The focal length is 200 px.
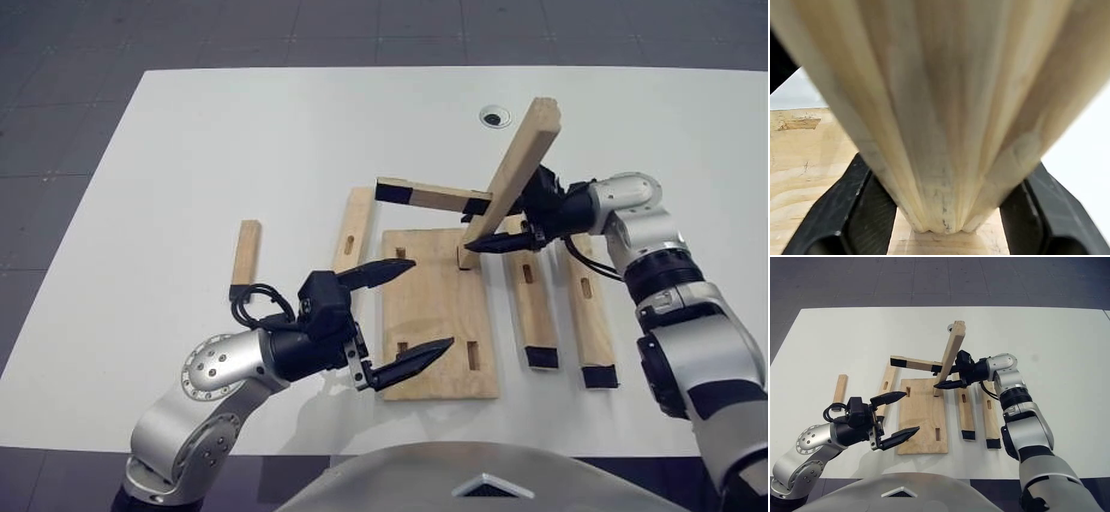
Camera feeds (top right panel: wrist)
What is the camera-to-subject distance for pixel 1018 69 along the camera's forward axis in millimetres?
113

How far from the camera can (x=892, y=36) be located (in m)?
0.11

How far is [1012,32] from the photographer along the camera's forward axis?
105mm

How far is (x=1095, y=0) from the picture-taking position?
0.11 m

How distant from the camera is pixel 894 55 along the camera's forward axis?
0.362ft

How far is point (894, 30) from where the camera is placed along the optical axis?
107 millimetres

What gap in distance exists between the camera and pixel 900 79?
11.3cm

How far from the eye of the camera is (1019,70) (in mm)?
113
